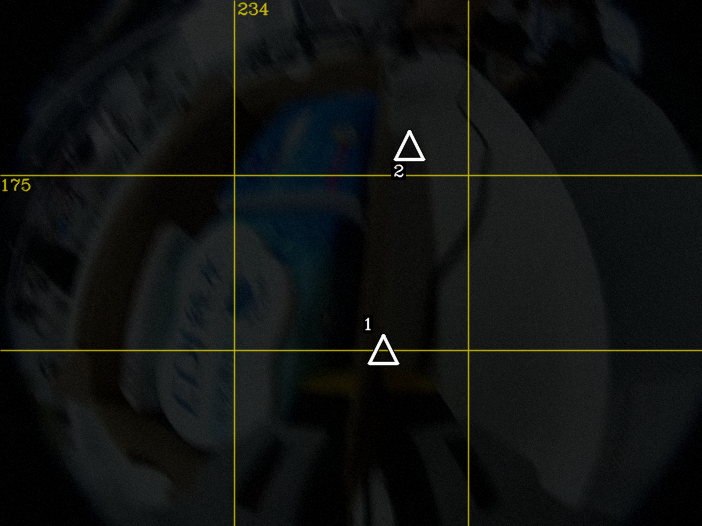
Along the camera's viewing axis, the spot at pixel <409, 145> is 20 centimeters out.
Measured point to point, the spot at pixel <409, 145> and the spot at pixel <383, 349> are 18 centimeters apart.
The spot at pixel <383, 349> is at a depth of 12 centimeters.
